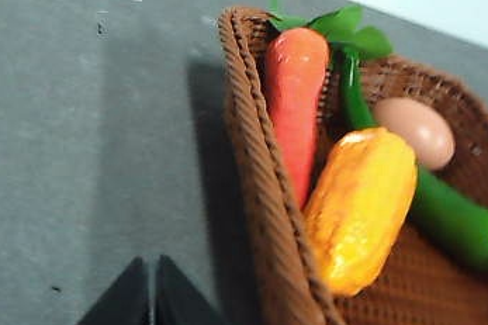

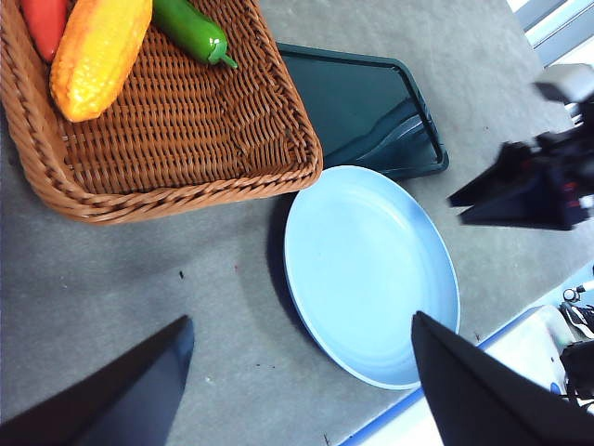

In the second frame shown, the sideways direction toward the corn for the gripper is left.
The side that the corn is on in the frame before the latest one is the right.
